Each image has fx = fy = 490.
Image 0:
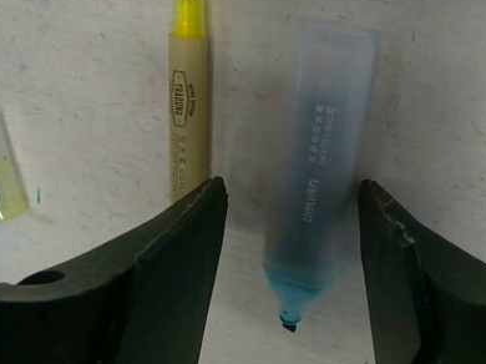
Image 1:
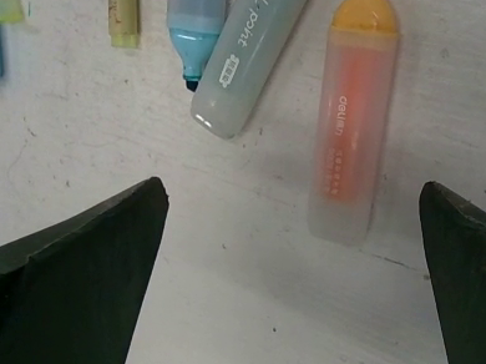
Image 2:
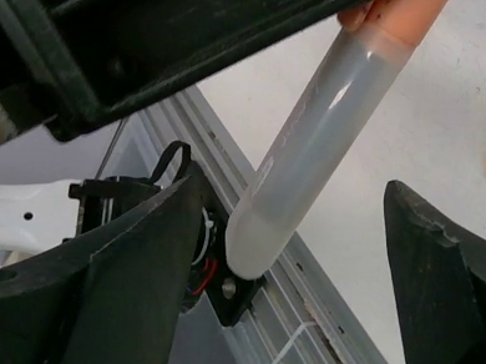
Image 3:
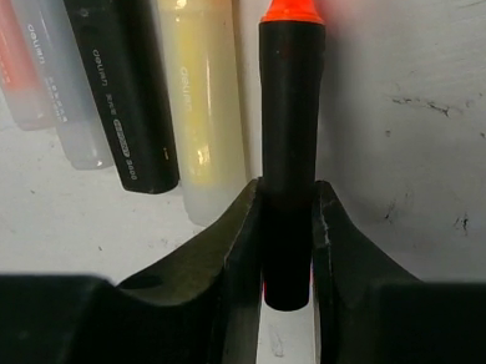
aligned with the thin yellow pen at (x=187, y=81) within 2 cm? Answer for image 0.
no
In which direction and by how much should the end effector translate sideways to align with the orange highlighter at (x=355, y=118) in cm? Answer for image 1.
right: 2.1 cm
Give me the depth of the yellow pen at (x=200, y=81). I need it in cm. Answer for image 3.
14.6 cm
